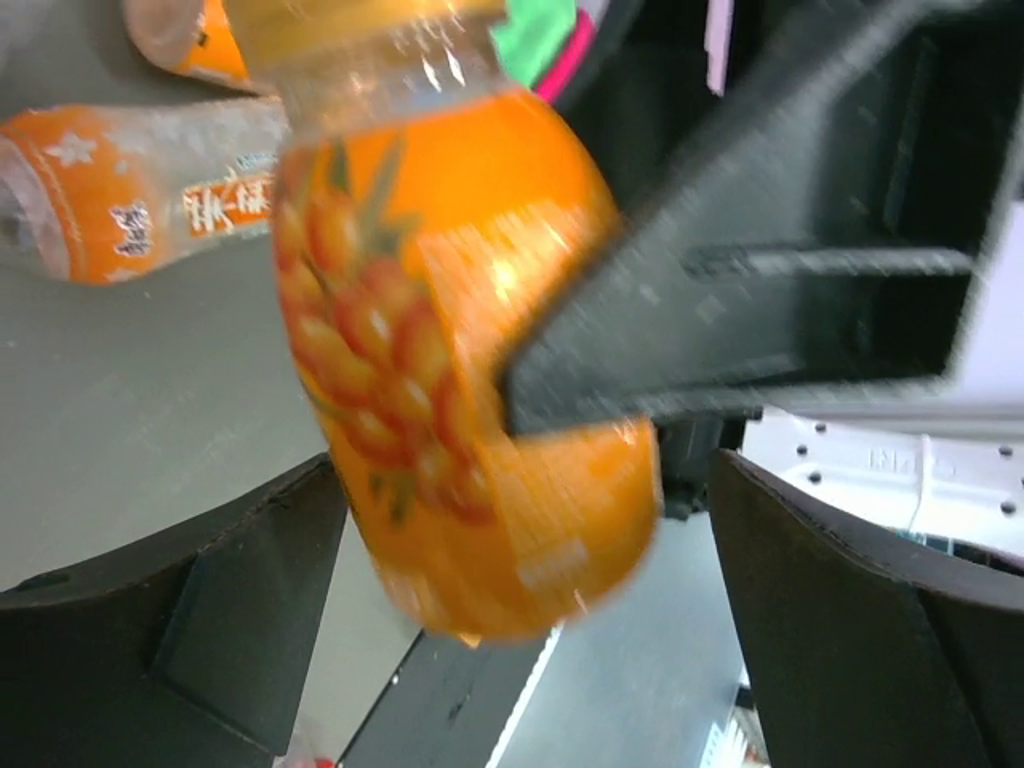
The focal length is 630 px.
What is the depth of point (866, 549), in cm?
8.6
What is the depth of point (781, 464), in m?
0.401
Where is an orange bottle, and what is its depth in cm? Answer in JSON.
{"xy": [439, 200], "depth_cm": 8.4}
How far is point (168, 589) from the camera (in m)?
0.077
